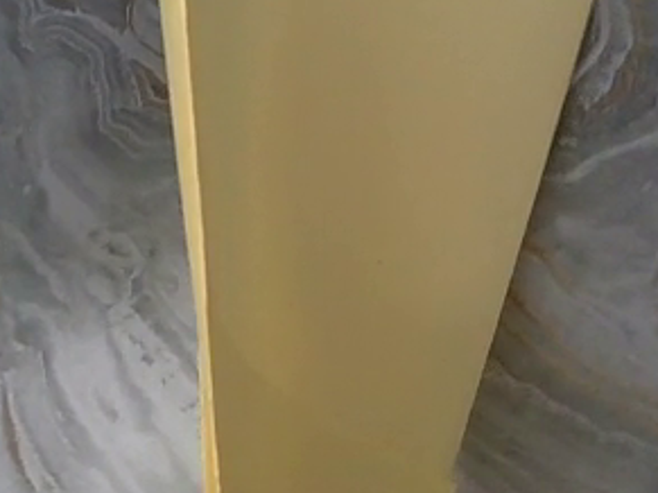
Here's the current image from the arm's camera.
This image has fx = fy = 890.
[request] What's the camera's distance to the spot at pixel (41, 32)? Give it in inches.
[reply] 8.8 in, roughly.
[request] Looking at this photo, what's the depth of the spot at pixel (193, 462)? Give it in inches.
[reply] The camera is 6.1 in from the spot at pixel (193, 462).
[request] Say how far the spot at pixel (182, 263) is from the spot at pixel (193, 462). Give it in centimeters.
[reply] About 4.0 cm apart.
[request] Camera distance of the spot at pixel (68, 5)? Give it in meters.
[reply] Its depth is about 0.223 m.
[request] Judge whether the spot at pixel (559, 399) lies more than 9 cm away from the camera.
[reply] Yes.
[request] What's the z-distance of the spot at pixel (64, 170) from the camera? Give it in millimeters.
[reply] It's roughly 199 mm from the lens.
